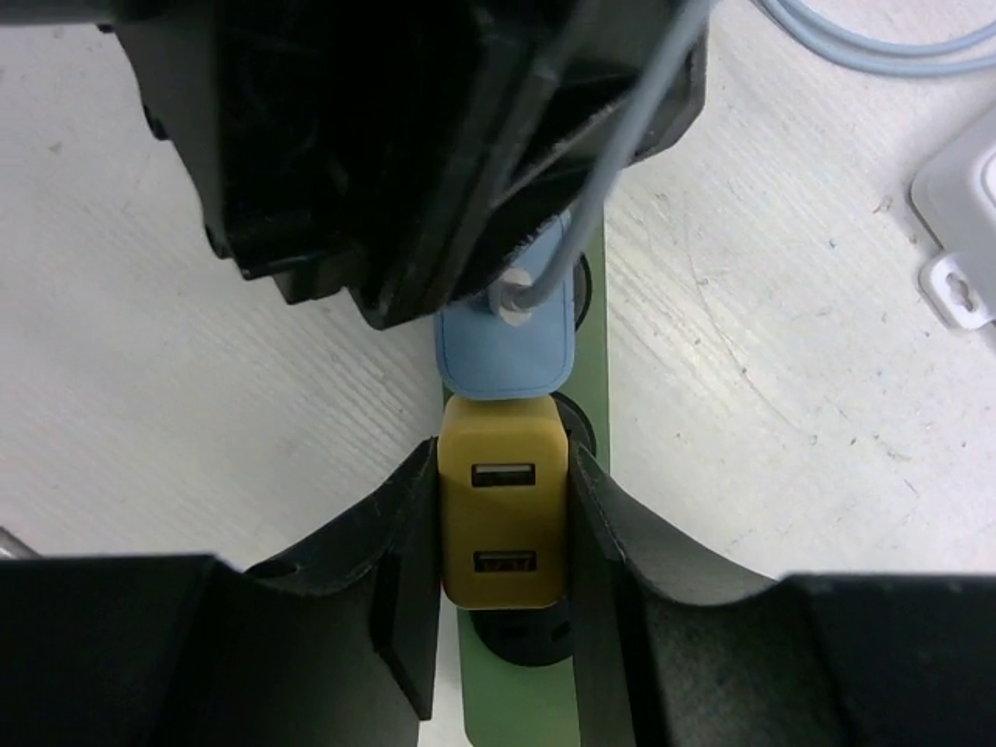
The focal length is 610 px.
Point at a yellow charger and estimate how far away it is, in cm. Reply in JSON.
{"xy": [503, 450], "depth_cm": 12.2}
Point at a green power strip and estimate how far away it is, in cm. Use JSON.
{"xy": [523, 707], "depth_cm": 17.2}
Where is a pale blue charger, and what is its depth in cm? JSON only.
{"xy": [489, 358], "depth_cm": 12.7}
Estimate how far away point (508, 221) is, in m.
0.10
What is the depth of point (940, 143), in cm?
19.0
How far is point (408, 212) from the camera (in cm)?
6.7
